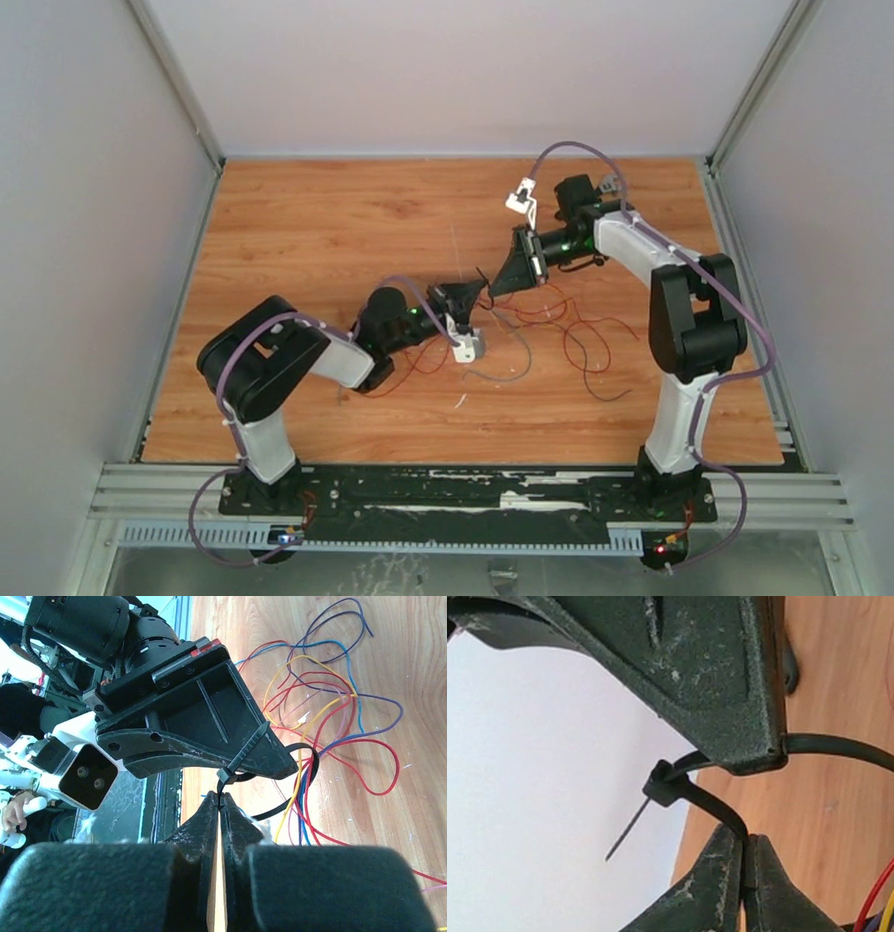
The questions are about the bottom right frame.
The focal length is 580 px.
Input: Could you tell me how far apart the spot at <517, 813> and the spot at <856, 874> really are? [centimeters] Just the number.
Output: 36
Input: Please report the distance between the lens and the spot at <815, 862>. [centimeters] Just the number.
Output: 35
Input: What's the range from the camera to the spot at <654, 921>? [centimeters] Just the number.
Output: 9
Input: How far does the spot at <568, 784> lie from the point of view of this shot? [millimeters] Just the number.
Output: 594
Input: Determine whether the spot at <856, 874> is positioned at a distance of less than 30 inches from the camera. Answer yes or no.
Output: Yes
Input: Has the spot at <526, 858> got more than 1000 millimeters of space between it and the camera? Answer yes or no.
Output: No
